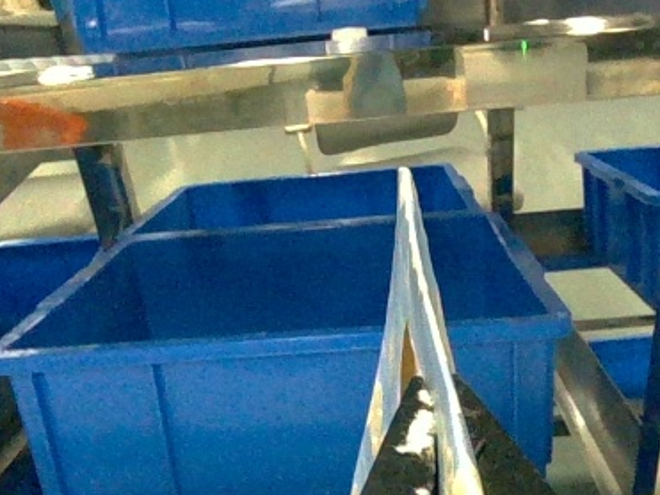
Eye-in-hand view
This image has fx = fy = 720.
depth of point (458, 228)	86.8 centimetres
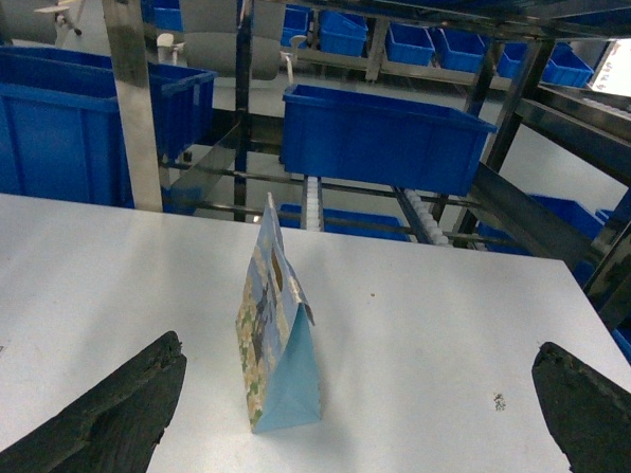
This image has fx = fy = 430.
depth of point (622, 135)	80.6 centimetres
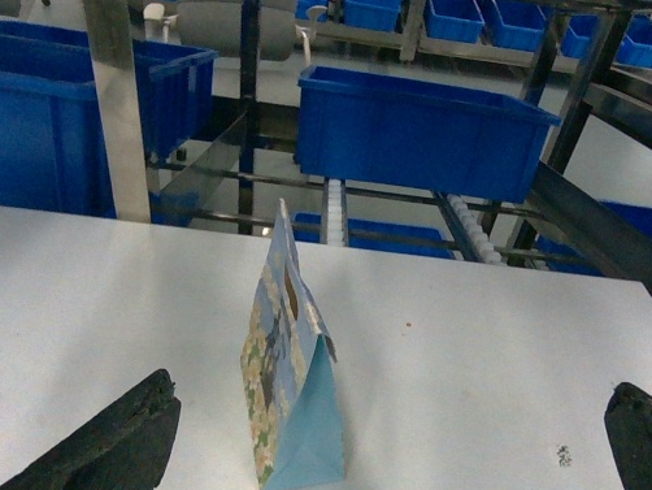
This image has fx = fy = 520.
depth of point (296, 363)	28.8 centimetres
